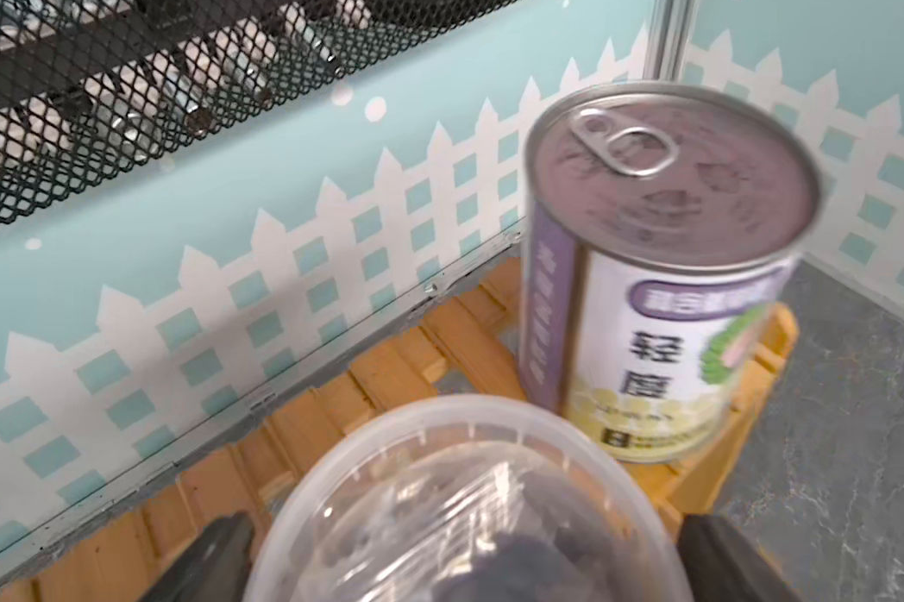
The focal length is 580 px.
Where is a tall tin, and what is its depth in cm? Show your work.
Location: (672, 180)
Edge pixels: (530, 209), (764, 320)
Size in the image = √((764 − 530)² + (320 − 209)²) = 259 px
Physical size ≈ 6.3 cm
Distance = focal length × physical size / size in the image = 580 × 6.3 / 259 = 14.1 cm
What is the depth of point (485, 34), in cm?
54.0
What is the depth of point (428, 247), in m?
0.633
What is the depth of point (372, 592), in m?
0.082
